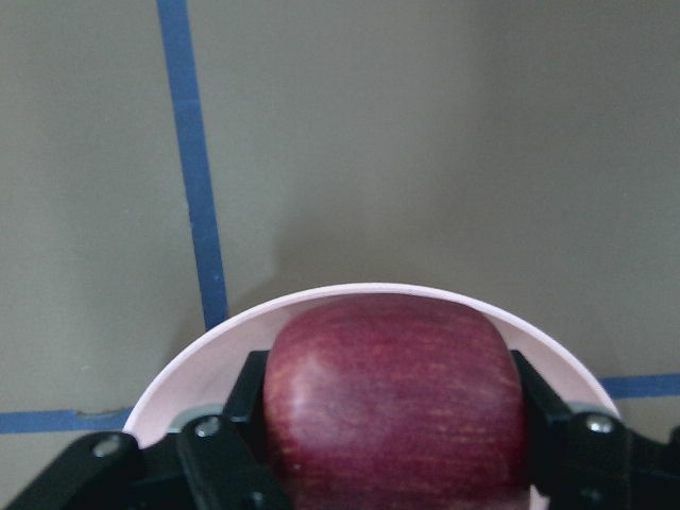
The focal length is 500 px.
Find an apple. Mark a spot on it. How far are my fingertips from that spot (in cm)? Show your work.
Where the fingertips would meet: pixel (384, 373), depth ≈ 15.9 cm
Apple: pixel (395, 404), depth ≈ 11.5 cm
Ahead = object depth - fingertip depth = 11.5 - 15.9 = -4.4 cm
Right of the fingertips ≈ -0.1 cm
Down from the fingertips ≈ -0.4 cm
Total distance = √(ahead² + right² + down²) = √((-4.4)² + (-0.1)² + (-0.4)²) = 4.4 cm
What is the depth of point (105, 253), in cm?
18.9
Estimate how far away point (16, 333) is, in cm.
19.7
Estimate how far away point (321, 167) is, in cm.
18.0
